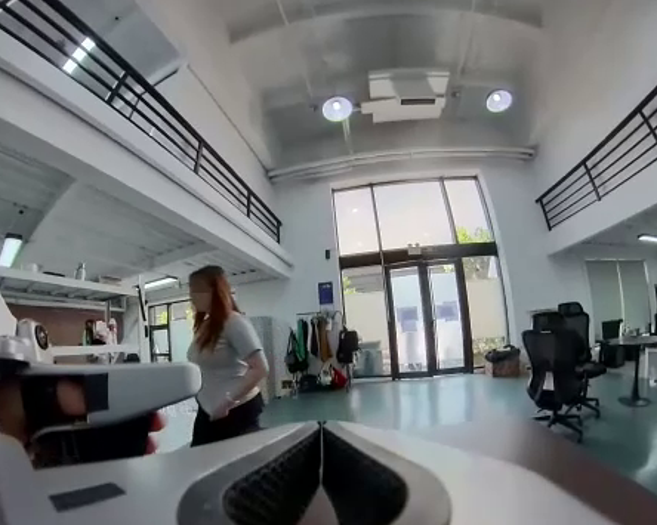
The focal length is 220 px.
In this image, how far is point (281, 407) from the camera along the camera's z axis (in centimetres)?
304.1

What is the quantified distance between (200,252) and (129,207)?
1.197 m

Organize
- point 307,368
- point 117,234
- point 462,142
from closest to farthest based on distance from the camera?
1. point 117,234
2. point 307,368
3. point 462,142

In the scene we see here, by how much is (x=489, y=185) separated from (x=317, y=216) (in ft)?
13.379

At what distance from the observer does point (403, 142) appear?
195.87 inches

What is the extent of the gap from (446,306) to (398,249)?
160.2 cm

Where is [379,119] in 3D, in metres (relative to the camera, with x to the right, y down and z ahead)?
(1.039, -2.978, 4.377)

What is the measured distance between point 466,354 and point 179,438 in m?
5.391

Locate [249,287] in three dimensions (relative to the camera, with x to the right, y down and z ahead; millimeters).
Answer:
(-1787, 531, 4860)

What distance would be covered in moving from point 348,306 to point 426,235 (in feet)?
7.758

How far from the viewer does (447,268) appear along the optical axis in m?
4.618

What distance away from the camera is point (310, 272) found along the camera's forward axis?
474.7cm

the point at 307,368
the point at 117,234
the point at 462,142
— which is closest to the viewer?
the point at 117,234

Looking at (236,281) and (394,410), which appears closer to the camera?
(394,410)

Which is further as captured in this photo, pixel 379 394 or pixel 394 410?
pixel 379 394

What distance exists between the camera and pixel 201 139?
2.619m

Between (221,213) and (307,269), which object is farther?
(307,269)

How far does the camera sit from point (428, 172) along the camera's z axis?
198.16 inches

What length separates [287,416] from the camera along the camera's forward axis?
8.782ft

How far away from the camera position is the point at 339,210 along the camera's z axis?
210.62 inches

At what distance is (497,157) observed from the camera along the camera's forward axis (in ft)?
15.676

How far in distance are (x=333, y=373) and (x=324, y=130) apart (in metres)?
5.429

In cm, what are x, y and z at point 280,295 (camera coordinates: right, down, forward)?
(-103.4, 68.4, 470.1)
